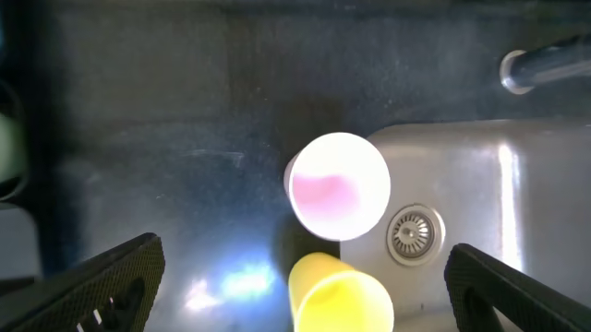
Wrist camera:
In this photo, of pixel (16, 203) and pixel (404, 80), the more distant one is pixel (404, 80).
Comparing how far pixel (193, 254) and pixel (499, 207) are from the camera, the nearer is pixel (193, 254).
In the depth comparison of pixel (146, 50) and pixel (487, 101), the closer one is pixel (146, 50).
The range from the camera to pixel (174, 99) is 268 millimeters.
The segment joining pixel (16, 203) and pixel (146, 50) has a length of 163 millimeters.
